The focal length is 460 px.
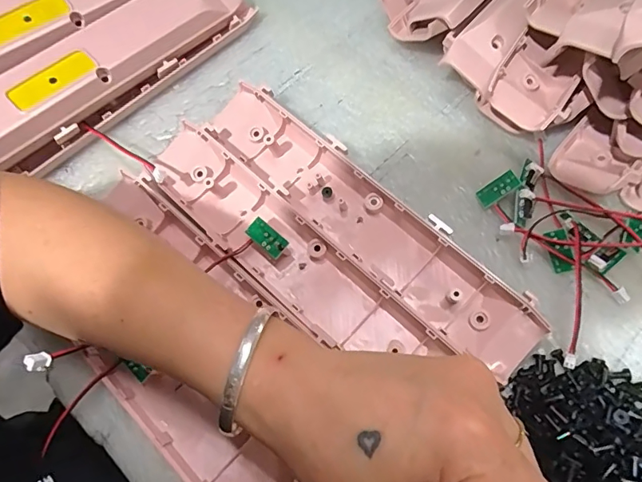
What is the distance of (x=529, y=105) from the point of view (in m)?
0.326

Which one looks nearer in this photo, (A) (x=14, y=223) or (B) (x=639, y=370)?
(A) (x=14, y=223)

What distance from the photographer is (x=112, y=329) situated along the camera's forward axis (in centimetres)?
20.1

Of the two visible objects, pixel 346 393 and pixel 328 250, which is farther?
pixel 328 250

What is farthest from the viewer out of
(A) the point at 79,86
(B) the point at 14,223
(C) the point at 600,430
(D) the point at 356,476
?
(A) the point at 79,86

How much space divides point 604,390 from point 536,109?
18.9 cm

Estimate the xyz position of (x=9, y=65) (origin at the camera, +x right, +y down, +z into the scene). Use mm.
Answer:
(-226, -128, 337)

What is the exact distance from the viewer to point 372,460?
0.154 meters

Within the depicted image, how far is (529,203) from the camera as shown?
1.072 ft

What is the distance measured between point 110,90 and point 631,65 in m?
0.346

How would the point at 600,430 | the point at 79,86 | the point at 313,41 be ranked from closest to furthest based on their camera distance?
the point at 600,430
the point at 79,86
the point at 313,41

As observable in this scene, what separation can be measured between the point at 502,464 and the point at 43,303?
19.8cm

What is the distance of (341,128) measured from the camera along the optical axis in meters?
0.368

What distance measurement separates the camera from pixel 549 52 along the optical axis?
331mm

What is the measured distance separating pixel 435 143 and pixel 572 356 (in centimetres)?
17.8

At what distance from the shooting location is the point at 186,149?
1.138 feet

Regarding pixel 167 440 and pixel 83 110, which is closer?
pixel 167 440

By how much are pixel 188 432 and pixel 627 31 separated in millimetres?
322

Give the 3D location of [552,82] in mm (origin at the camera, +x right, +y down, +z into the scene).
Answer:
(170, -116, 340)

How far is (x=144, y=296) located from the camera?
0.197 m

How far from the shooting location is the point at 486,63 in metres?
0.340

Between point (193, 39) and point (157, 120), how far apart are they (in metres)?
0.073

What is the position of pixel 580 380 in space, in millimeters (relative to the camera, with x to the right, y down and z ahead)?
(159, 85, 285)
